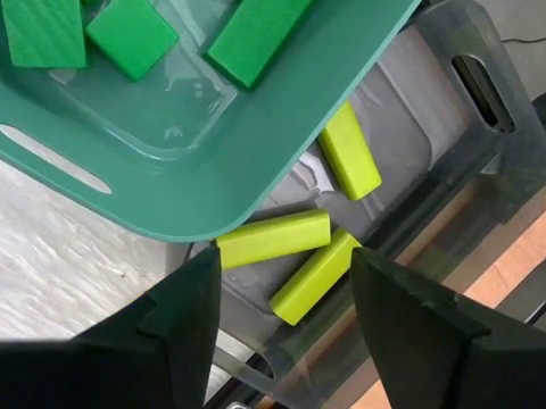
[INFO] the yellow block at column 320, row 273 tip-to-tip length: 7.8 cm
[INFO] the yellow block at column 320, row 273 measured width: 2.5 cm
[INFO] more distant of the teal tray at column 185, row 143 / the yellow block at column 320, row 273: The yellow block
